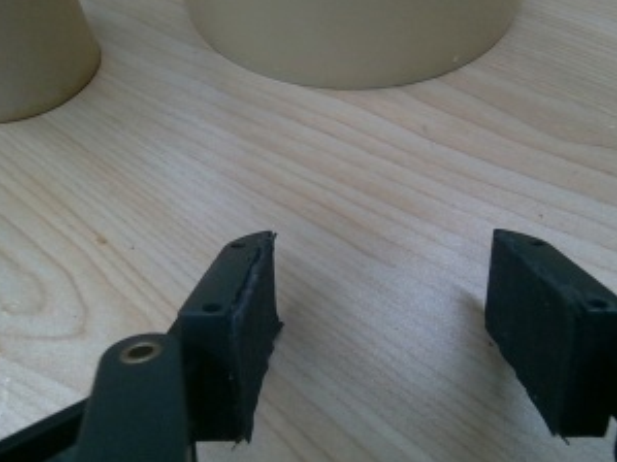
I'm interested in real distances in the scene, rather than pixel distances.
1. distance the spot at (360,31) and the spot at (475,306)
Round it.
0.09 m
2. What distance separates the spot at (564,298) from the camera? Round it.
0.06 m
3. Give me the range from the camera to the spot at (135,67). Round it.
0.16 m
4. Is the spot at (475,306) in front of the spot at (609,388), as seen from the camera? Answer yes or no.
no
5. Say whether the spot at (360,31) is located less than 0.3 m from the camera that shot this. Answer yes or no.
yes
